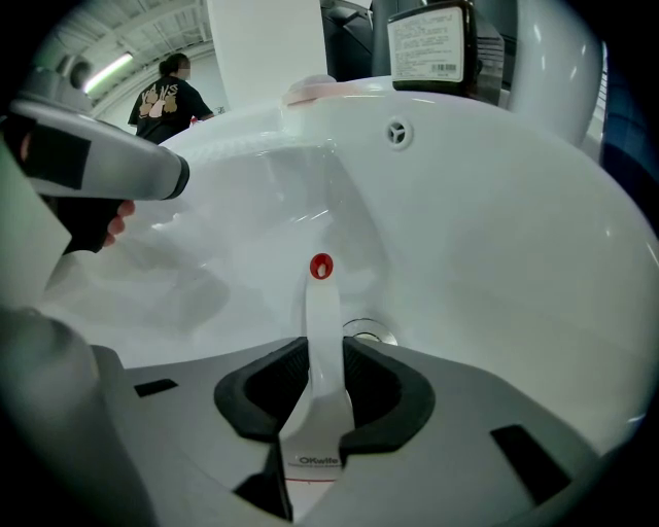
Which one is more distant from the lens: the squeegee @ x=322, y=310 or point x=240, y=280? Point x=240, y=280.
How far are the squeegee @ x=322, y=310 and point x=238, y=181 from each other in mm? 155 mm.
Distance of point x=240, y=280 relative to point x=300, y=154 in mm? 154 mm.
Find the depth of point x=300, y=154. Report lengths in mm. 156 mm.
